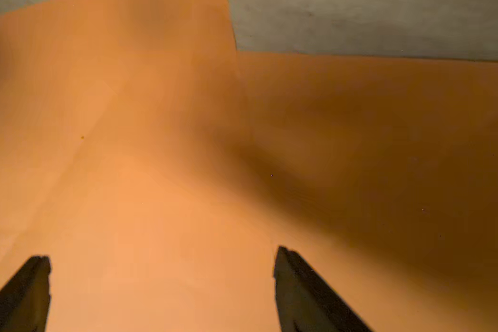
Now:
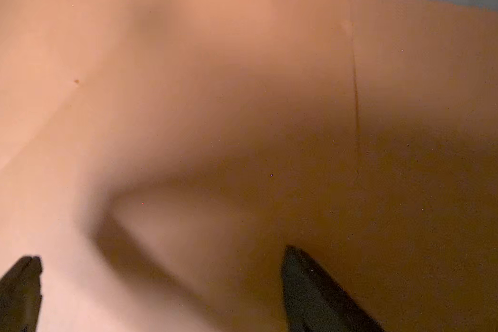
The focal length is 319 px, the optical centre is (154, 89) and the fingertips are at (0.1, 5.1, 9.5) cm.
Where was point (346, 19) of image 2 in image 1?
[237, 71]
